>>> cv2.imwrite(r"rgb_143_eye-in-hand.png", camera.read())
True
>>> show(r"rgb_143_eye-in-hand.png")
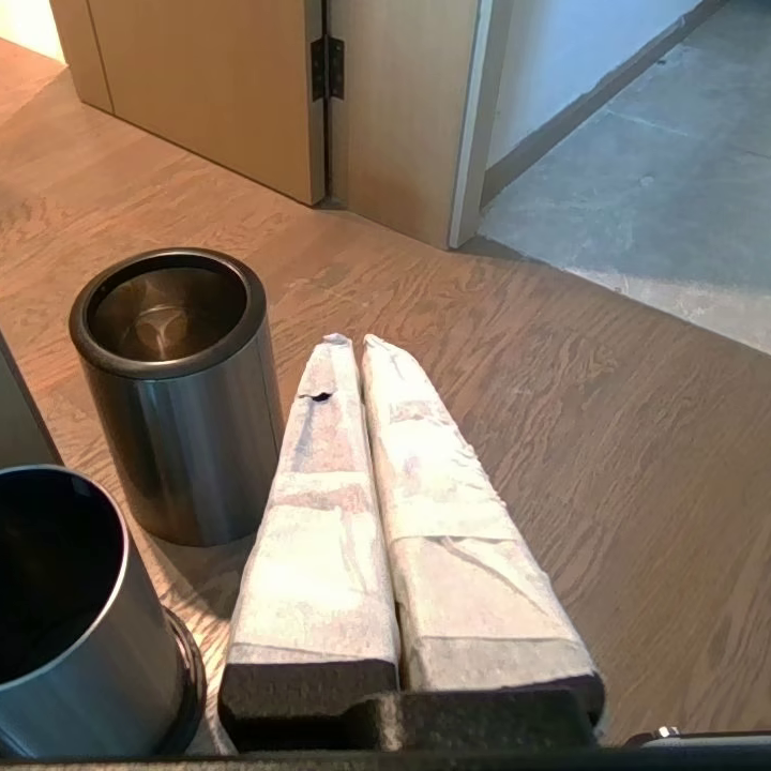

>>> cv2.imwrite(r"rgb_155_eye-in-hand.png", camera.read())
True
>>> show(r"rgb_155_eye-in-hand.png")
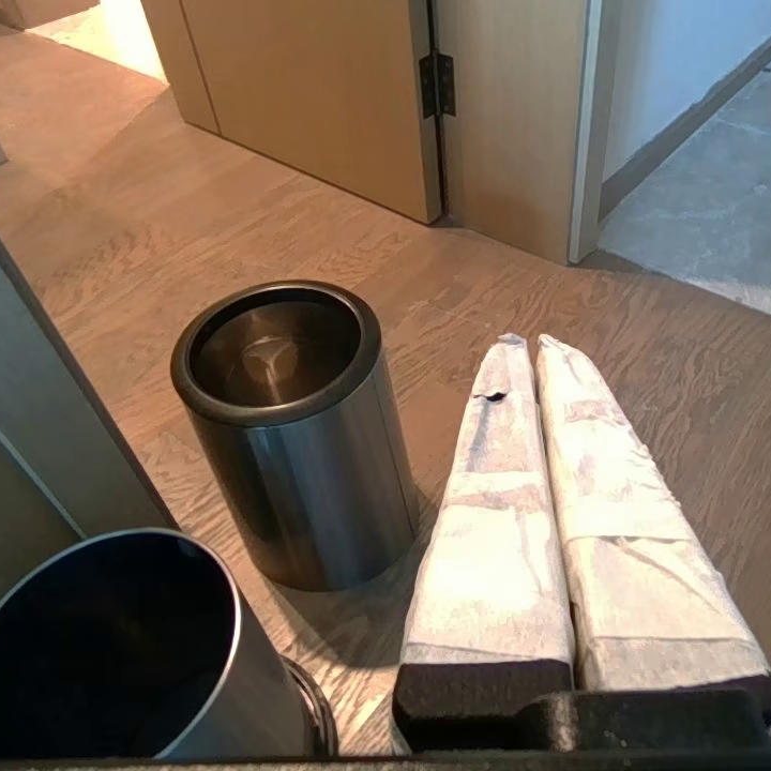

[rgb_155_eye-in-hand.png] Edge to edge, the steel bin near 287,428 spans 19 centimeters.
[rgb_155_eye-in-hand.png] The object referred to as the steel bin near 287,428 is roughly 37 centimeters long.
